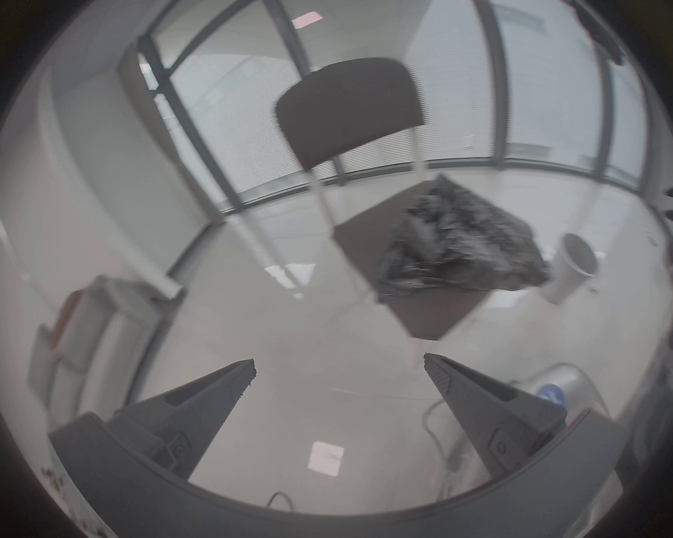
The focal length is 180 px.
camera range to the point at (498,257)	231 millimetres
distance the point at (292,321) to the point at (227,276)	770 millimetres
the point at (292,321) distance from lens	830 millimetres
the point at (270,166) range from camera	1717 millimetres
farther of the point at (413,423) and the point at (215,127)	the point at (215,127)
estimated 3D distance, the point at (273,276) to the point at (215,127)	1849 millimetres
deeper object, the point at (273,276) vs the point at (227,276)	the point at (227,276)
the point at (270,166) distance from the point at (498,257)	2098 millimetres
